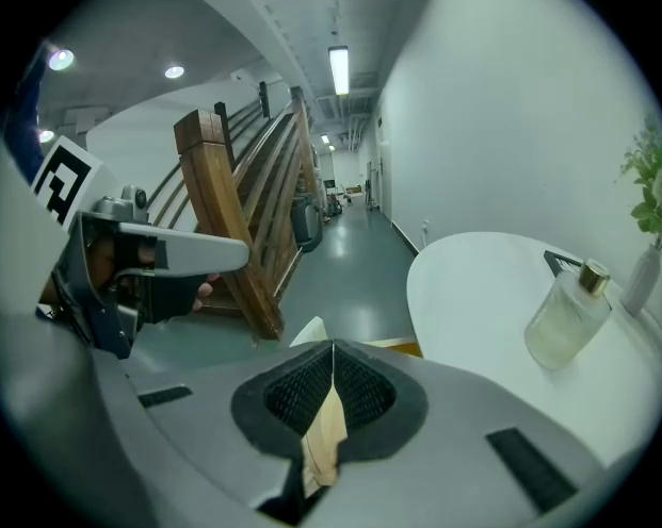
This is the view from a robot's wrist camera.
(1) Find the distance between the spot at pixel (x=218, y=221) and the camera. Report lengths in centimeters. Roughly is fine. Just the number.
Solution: 58
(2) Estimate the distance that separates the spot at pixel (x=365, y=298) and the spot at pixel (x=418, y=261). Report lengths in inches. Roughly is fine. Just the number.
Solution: 40
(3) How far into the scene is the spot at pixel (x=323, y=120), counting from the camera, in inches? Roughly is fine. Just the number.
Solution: 118
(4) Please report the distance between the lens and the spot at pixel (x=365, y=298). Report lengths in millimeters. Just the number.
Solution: 1217
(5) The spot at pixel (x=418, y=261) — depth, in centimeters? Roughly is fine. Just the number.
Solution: 25
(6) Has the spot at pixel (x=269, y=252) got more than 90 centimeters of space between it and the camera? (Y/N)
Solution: Y
